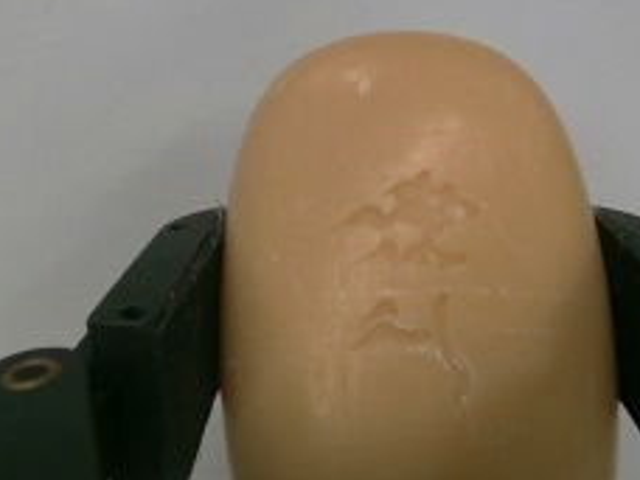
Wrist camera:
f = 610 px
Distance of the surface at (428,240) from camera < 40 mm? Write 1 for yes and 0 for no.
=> 0
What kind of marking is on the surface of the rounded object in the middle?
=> Indented, stamped-looking marks
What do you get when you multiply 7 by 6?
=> Multiplying 7 by 6 gives 42.
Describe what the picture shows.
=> A smooth, rounded, peach-tan object with indented marks sits between two dark gripper fingers against a plain pale grey background.
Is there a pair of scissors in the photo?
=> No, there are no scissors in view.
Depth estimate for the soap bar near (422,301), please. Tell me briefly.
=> Looks like 75 mm.
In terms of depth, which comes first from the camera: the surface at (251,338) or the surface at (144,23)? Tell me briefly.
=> Closer: the surface at (251,338)
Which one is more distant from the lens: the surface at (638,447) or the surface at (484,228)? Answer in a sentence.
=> The surface at (638,447), it's more distant.
